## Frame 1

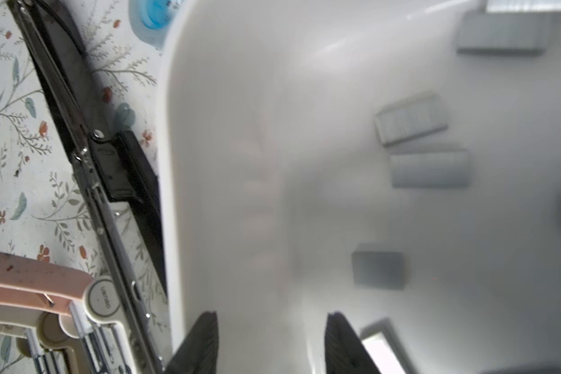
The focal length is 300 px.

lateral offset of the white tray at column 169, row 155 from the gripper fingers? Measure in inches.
1.3in left.
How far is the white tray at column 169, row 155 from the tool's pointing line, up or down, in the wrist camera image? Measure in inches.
1.7in up.
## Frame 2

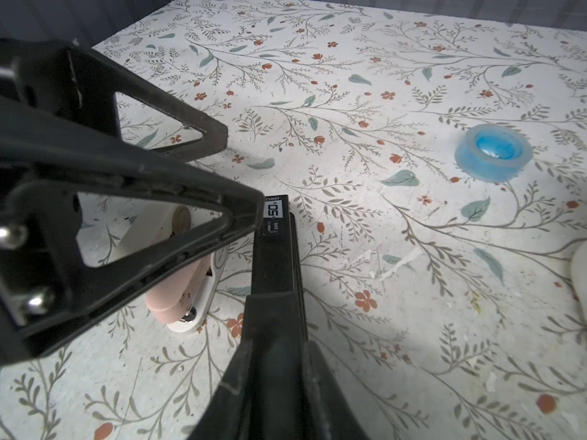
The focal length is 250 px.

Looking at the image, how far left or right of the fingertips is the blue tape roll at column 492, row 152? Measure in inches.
7.8in right.
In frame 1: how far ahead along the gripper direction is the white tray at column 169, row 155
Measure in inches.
Roughly 1.2in.
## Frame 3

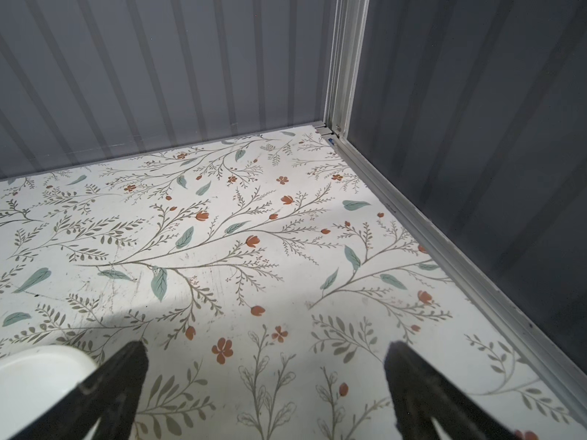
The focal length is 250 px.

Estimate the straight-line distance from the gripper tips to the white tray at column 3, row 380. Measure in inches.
Roughly 6.0in.
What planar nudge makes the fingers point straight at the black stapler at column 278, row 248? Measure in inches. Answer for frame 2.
0.1in right and 0.2in up.
